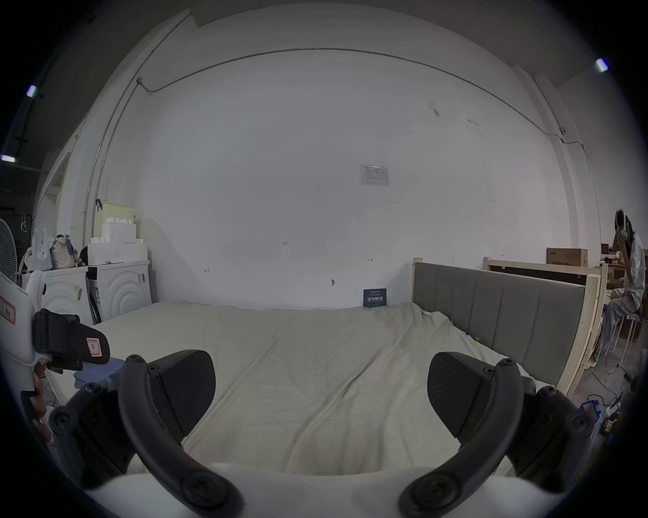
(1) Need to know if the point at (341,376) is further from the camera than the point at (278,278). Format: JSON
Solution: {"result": false}
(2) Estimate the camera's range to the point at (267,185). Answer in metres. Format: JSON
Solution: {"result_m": 1.30}
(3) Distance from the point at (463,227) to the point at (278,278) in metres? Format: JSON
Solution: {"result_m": 1.59}
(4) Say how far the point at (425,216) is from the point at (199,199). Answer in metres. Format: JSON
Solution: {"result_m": 1.81}
